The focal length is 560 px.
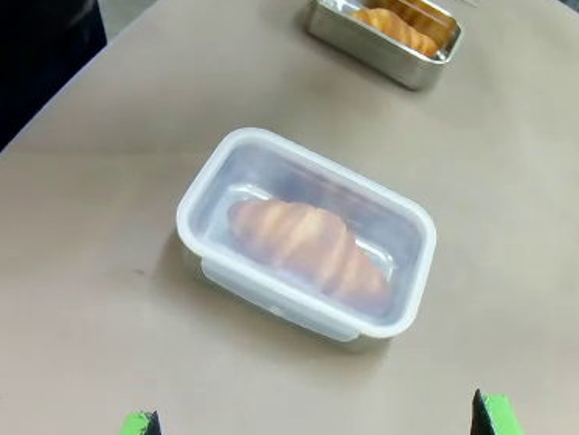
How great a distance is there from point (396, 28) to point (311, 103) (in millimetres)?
164

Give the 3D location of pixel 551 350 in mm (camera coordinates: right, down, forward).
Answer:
(255, 127, 496)

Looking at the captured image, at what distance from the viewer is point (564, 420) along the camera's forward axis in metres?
0.457

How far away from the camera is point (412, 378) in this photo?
0.443 metres

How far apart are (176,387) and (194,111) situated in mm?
277

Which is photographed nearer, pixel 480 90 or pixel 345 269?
pixel 345 269

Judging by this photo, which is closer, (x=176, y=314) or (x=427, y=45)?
(x=176, y=314)

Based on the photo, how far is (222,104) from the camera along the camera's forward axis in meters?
0.562

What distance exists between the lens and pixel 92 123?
0.506m

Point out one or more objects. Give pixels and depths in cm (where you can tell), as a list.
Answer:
- clear lid [306,233]
- open tin [382,19]: 65.2 cm

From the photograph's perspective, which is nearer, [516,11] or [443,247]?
[443,247]

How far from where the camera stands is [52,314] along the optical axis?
0.394 m

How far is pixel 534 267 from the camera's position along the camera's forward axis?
0.552 meters

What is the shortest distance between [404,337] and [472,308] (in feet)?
0.274

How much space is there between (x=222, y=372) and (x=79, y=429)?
0.375 feet

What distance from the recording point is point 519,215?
58.9 centimetres

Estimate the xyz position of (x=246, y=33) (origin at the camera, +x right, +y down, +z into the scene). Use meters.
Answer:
(-0.052, -0.216, 0.638)

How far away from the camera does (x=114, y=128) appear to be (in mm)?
509
